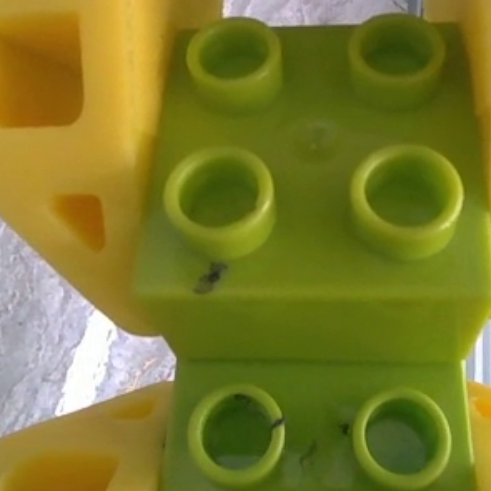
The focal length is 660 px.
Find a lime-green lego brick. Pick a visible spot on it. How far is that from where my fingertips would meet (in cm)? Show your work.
Where the fingertips would meet: pixel (311, 414), depth ≈ 9.3 cm
Lime-green lego brick: pixel (315, 297), depth ≈ 5.5 cm
Forward = object depth − fingertip depth = 5.5 − 9.3 = -3.8 cm
Right of the fingertips ≈ 0.0 cm
Down from the fingertips ≈ -2.4 cm
Distance = √(forward² + right² + down²) = √((-3.8)² + 0.0² + (-2.4)²) = 4.5 cm
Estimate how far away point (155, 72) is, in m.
0.063
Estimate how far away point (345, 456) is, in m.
0.064
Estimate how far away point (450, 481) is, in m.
0.062
